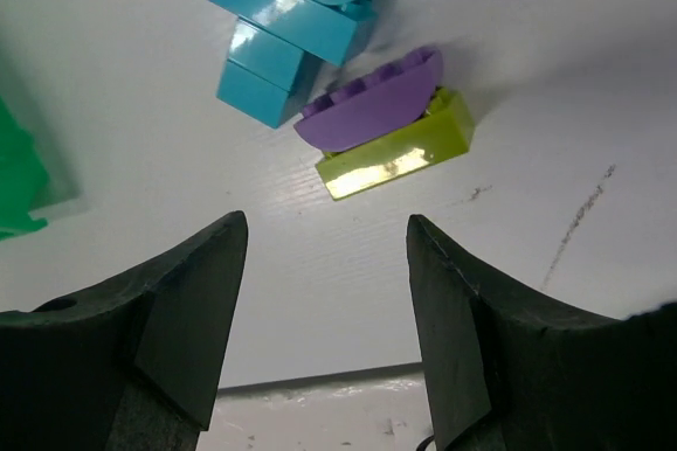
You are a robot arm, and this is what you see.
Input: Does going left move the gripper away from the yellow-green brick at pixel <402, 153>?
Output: yes
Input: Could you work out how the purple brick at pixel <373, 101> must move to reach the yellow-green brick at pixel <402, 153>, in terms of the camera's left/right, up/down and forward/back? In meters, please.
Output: right by 0.012 metres, down by 0.020 metres, forward by 0.006 metres
